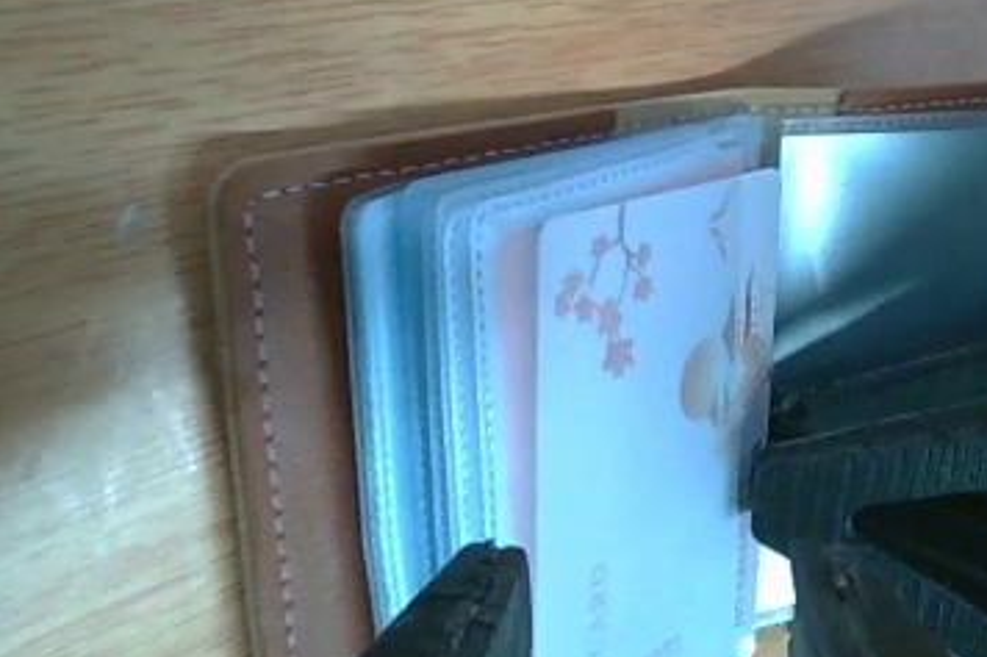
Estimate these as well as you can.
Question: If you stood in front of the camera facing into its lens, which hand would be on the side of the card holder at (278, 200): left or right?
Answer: right

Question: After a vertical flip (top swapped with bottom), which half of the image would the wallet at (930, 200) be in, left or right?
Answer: right

